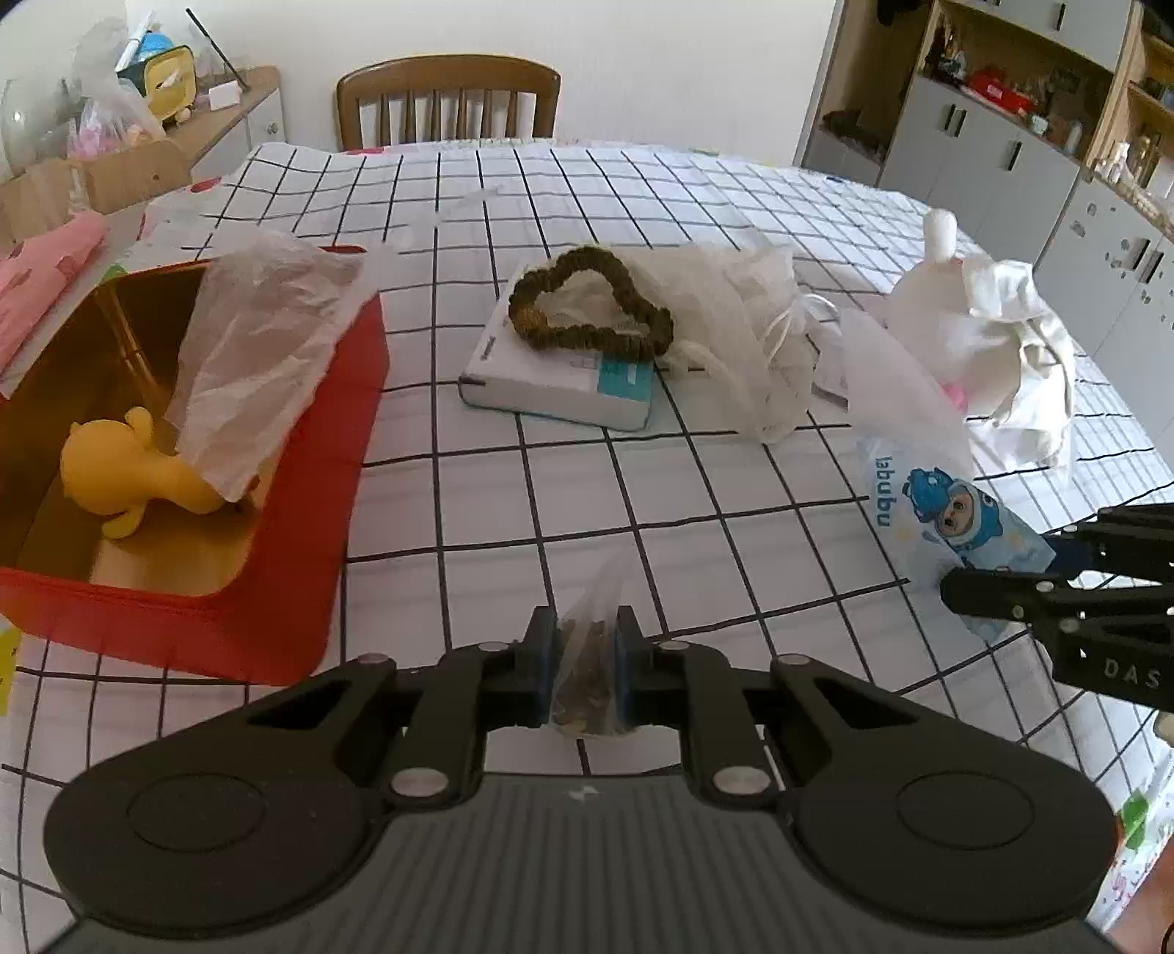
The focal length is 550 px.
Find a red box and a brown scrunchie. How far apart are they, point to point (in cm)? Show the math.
Red box: pixel (263, 627), depth: about 13.9 cm
Brown scrunchie: pixel (532, 323), depth: about 25.0 cm
Gap in the image plane: about 13.8 cm
Depth gap = 25.0 - 13.9 = 11.1 cm
Straight-line distance = sqrt(gap in the image plane^2 + depth gap^2) = sqrt(13.8^2 + 11.1^2) = 17.7 cm
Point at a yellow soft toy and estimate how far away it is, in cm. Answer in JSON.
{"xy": [111, 465], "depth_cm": 17.1}
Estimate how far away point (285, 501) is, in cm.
14.8
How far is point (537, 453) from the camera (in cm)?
24.4
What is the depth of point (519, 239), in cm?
37.1
